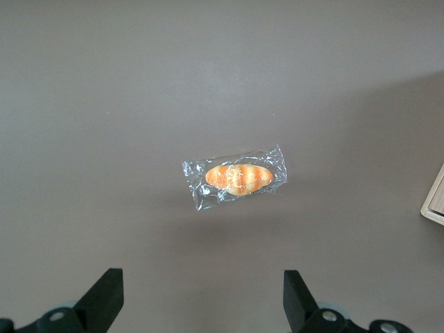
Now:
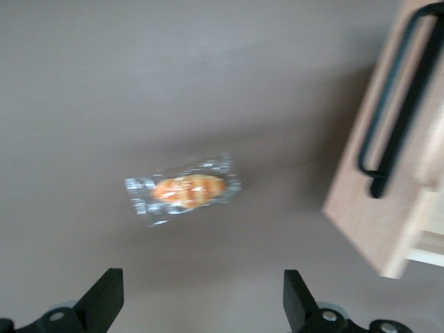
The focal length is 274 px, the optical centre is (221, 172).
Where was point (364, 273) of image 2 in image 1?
[405, 285]
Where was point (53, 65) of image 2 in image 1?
[134, 55]
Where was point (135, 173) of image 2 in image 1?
[190, 158]
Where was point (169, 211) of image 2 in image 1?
[217, 197]
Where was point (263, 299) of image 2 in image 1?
hidden
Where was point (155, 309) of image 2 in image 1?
[188, 299]
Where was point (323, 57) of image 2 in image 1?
[373, 66]
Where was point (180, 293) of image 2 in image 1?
[216, 285]
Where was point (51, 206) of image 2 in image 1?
[108, 182]
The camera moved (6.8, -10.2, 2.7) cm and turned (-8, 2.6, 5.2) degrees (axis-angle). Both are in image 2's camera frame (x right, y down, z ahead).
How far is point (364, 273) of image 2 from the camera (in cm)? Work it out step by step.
In image 1: (405, 285)
Lens distortion: small
With the camera's turn undone = (405, 285) rotated by (8, -2.6, -5.2) degrees = (388, 225)
Parallax in y = 225 - 273 = -48 px
Pixels from centre = 225 - 172 = 53 px
Depth = (focal length · move down - pixels from centre · move ahead) / parallax = (274 · (-10.2) - 53 · 2.7) / (-48) = (-2794.8 - 143.1) / (-48) = -2937.9 / (-48) = 61.2 cm
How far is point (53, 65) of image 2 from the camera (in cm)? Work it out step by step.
In image 1: (134, 55)
Lens distortion: small
With the camera's turn undone = (134, 55) rotated by (8, -2.6, -5.2) degrees = (100, 14)
Parallax in y = 14 - 65 = -51 px
Pixels from centre = 14 - 172 = -158 px
Depth = (focal length · move down - pixels from centre · move ahead) / parallax = (274 · (-10.2) - (-158) · 2.7) / (-51) = (-2794.8 - (-426.6)) / (-51) = -2368.2 / (-51) = 46.4 cm
